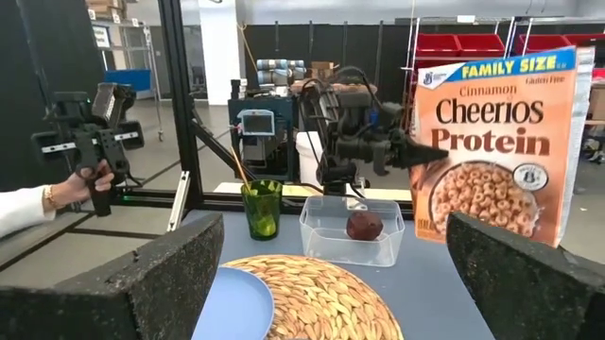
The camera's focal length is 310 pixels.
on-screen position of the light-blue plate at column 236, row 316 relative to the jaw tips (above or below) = below
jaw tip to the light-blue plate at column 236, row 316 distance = 385 millimetres
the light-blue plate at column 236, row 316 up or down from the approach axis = down
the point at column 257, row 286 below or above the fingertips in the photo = below
